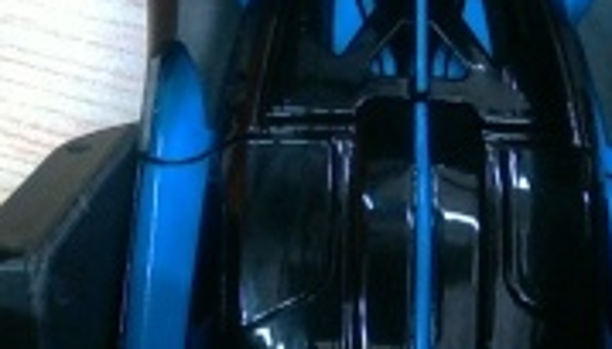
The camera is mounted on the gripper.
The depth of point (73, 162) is 3.1 in.
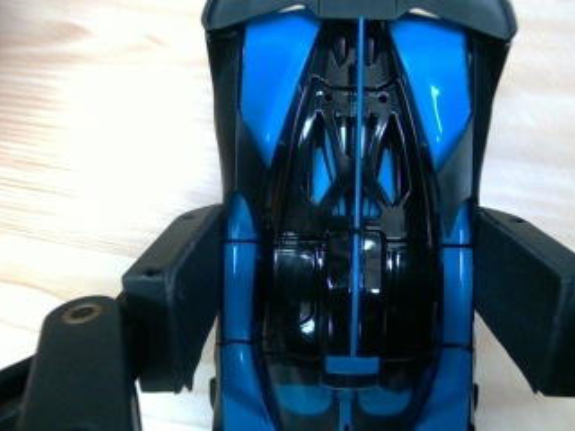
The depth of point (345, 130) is 3.4 in.
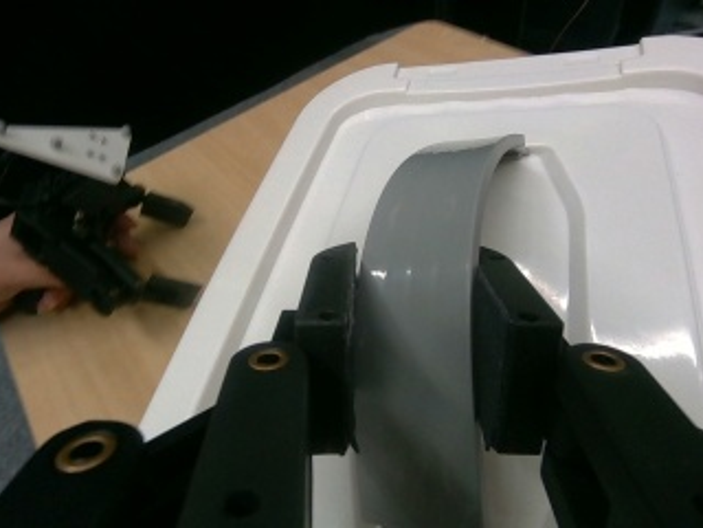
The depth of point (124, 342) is 14.1 in.
